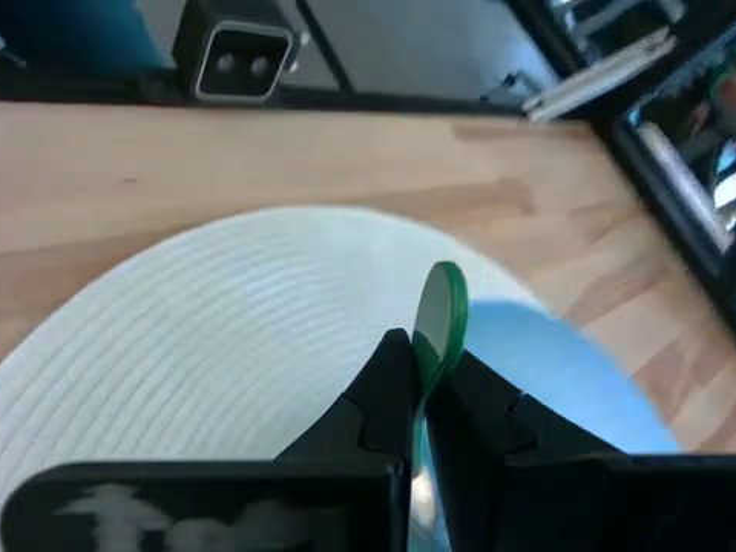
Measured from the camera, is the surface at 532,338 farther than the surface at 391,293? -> No.
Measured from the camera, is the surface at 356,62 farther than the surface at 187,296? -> Yes.
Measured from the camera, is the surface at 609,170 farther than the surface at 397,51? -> No.
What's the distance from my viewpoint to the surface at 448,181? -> 35 centimetres.
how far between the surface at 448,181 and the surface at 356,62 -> 164 centimetres.
